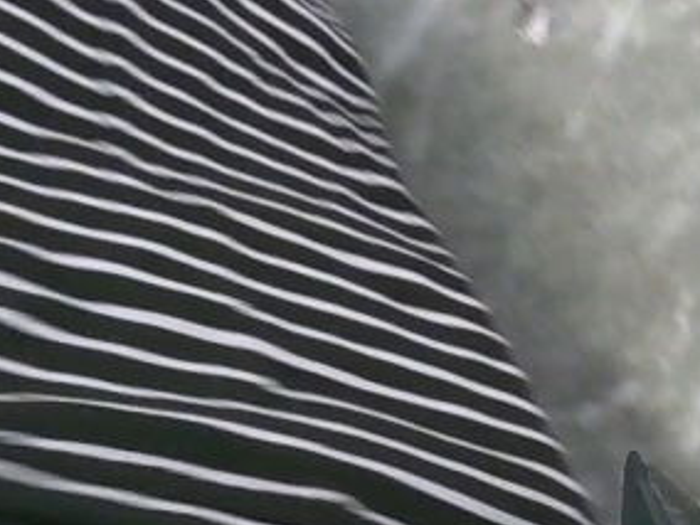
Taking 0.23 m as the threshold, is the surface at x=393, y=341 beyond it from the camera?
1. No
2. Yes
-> 1. No
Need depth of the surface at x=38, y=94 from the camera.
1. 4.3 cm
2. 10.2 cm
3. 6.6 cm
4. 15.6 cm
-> 4. 15.6 cm
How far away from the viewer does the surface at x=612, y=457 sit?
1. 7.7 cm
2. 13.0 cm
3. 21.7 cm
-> 3. 21.7 cm
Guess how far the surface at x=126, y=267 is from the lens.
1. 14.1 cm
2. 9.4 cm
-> 1. 14.1 cm
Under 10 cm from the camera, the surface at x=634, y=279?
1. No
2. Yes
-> 1. No
